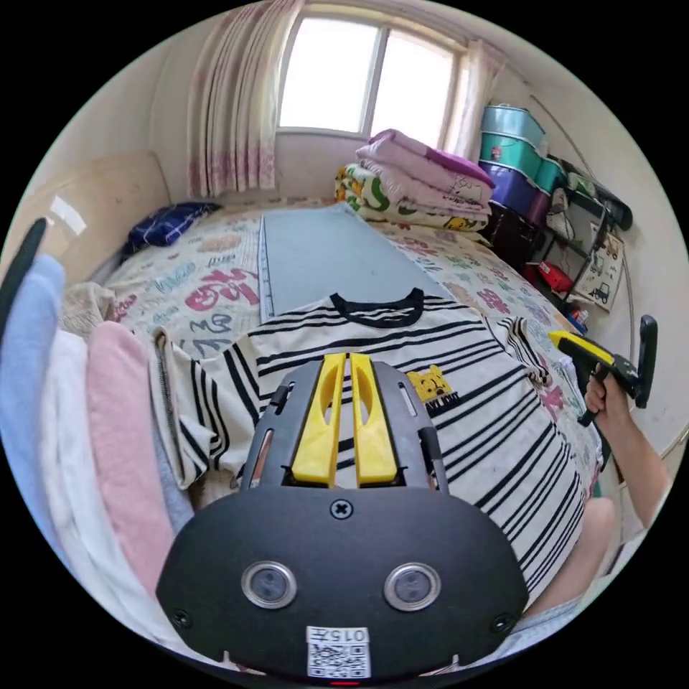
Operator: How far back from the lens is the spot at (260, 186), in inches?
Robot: 43.9 inches
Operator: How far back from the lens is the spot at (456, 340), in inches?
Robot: 16.8 inches
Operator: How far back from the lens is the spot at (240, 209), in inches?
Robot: 43.7 inches
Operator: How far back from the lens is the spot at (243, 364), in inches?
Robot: 13.3 inches
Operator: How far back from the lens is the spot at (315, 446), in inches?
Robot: 2.7 inches
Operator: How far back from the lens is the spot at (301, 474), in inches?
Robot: 2.4 inches
